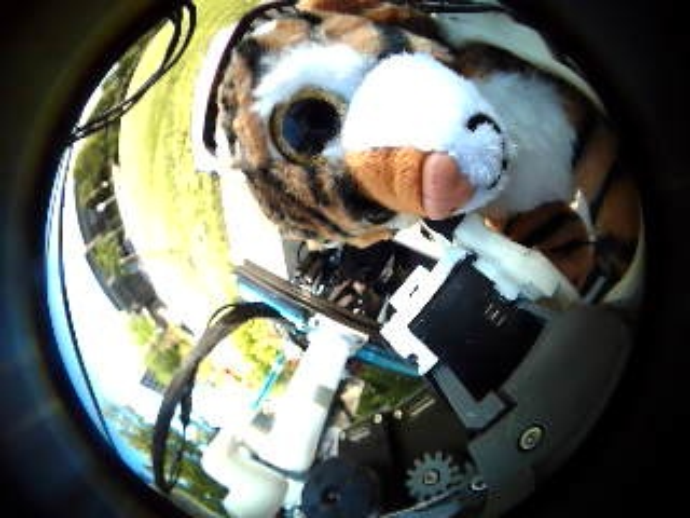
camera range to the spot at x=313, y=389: 26.5 centimeters
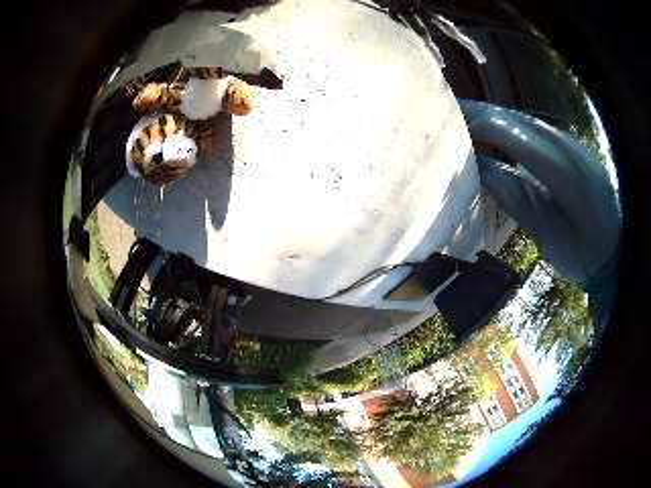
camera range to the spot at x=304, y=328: 149.7 centimeters
